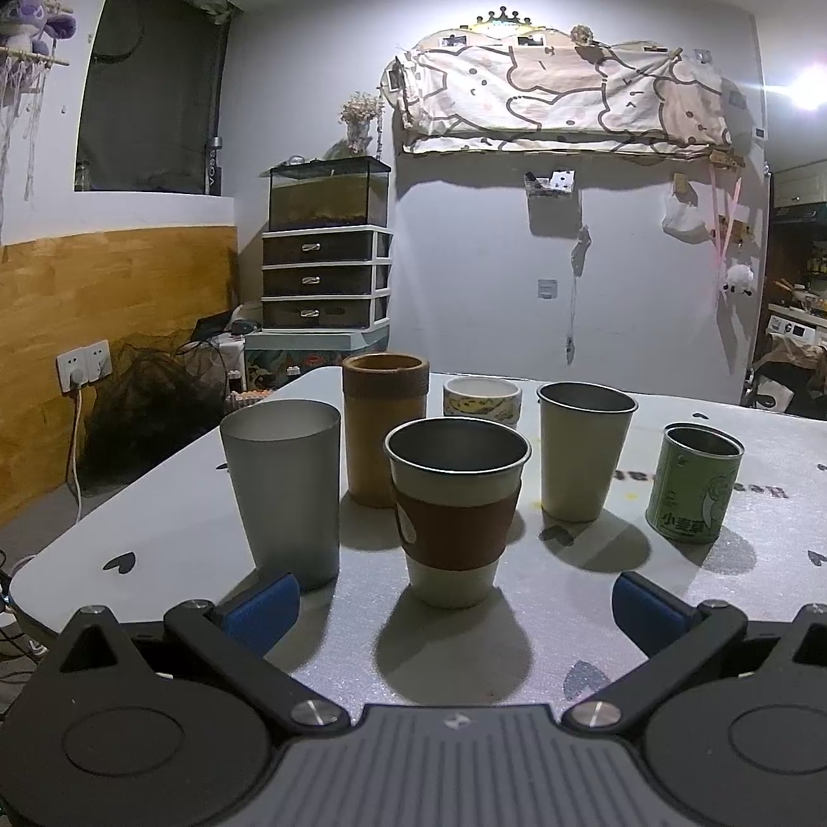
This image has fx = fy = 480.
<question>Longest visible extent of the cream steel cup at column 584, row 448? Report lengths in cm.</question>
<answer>approx. 12.3 centimeters</answer>
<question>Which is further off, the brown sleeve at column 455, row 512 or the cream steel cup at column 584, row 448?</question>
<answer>the cream steel cup</answer>
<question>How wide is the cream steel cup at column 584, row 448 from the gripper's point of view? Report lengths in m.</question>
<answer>approx. 0.065 meters</answer>
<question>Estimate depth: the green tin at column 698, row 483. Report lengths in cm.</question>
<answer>approx. 34.3 centimeters</answer>
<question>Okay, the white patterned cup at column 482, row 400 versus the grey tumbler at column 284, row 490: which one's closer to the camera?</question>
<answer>the grey tumbler</answer>
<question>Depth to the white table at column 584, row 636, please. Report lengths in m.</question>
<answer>approx. 0.272 meters</answer>
